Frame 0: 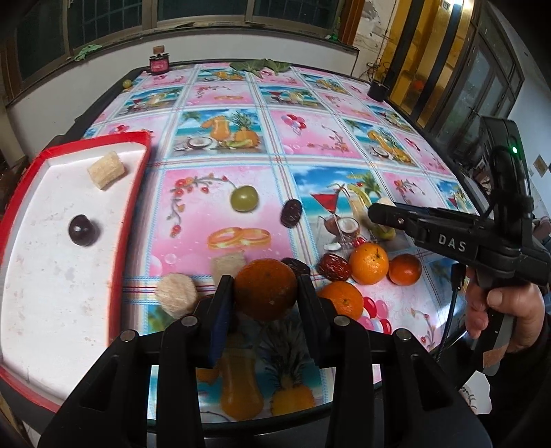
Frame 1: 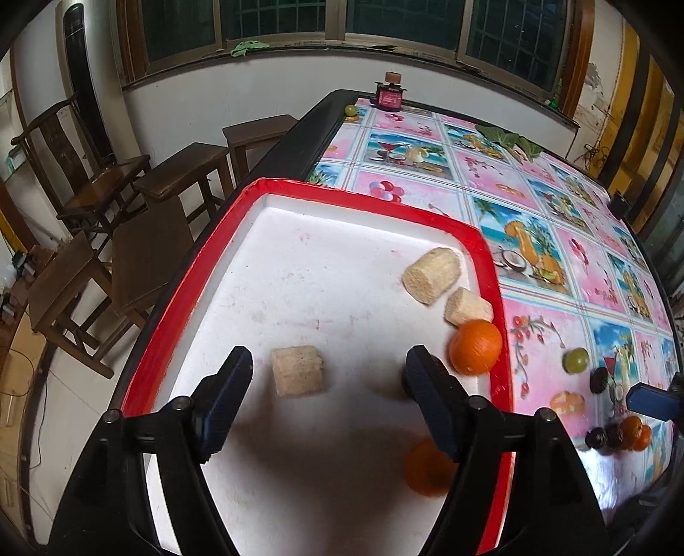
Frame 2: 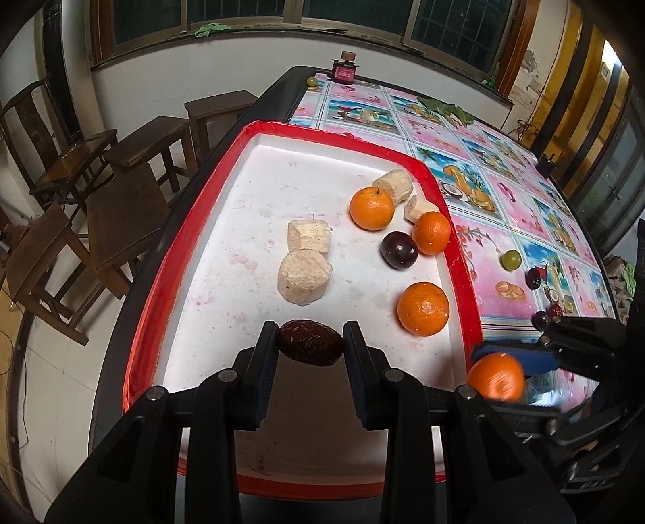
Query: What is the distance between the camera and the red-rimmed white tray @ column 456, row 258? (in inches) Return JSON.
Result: {"estimate_in": 7.2}
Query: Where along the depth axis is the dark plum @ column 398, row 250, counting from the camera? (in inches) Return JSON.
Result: {"estimate_in": 6.8}
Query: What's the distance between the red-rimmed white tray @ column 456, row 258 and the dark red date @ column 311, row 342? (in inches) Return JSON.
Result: {"estimate_in": 5.8}
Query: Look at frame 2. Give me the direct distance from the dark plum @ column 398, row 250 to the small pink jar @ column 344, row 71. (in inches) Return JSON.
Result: {"estimate_in": 21.7}
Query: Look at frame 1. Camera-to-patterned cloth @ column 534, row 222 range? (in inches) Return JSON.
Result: {"estimate_in": 10.5}
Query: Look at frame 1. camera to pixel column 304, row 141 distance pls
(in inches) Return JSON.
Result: {"estimate_in": 13.9}
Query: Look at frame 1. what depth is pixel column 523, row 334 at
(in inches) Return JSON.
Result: {"estimate_in": 6.8}
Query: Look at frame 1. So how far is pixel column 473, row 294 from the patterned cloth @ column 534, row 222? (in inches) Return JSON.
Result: {"estimate_in": 8.8}
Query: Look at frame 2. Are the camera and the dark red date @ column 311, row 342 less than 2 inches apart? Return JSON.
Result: {"estimate": false}
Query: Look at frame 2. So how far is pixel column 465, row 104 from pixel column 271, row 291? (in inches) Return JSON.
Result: {"estimate_in": 64.4}
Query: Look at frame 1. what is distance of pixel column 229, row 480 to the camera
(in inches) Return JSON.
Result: {"estimate_in": 4.1}
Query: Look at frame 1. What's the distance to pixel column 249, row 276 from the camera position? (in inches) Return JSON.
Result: {"estimate_in": 7.3}
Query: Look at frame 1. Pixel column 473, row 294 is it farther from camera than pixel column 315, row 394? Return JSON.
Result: {"estimate": true}
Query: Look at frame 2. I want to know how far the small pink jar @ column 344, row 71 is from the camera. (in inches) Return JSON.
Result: {"estimate_in": 18.6}
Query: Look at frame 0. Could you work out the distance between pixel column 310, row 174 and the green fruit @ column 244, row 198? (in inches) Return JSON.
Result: {"estimate_in": 3.9}
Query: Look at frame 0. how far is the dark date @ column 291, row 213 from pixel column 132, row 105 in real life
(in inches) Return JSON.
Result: {"estimate_in": 15.6}
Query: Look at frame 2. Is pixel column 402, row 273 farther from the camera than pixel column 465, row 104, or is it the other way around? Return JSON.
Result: {"estimate": "pixel column 465, row 104"}
